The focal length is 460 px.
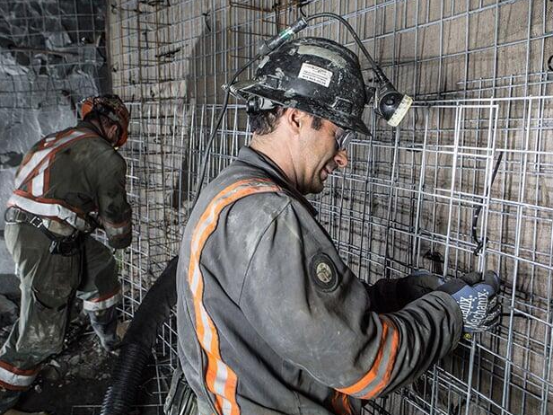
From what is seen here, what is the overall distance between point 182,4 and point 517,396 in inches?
133

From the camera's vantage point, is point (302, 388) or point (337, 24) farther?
point (337, 24)

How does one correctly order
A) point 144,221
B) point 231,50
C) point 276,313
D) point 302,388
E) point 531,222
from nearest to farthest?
point 276,313 → point 302,388 → point 531,222 → point 231,50 → point 144,221

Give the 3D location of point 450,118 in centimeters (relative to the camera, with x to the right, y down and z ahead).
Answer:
(71, -37, 193)

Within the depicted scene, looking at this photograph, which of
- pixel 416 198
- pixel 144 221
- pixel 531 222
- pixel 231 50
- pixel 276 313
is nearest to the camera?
pixel 276 313

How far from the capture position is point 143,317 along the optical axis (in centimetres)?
281

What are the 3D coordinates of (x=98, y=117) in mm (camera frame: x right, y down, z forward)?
(-1304, -660, 3230)

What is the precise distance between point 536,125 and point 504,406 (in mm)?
934

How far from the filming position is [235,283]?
115 centimetres

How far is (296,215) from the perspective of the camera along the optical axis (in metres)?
1.12

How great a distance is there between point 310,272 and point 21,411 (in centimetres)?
287

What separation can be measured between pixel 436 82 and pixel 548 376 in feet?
3.86

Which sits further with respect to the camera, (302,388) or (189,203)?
(189,203)

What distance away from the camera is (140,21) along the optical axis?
4047 mm

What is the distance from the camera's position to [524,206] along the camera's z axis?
131cm

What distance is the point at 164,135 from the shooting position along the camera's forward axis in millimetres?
3820

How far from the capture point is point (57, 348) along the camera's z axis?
9.78ft

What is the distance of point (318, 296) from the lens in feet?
3.53

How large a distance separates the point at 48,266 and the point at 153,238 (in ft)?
3.14

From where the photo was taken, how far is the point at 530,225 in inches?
67.2

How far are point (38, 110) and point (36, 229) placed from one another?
2.28 metres

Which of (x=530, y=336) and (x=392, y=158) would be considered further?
(x=392, y=158)

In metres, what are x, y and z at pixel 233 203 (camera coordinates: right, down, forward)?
(-0.11, -0.01, 1.15)
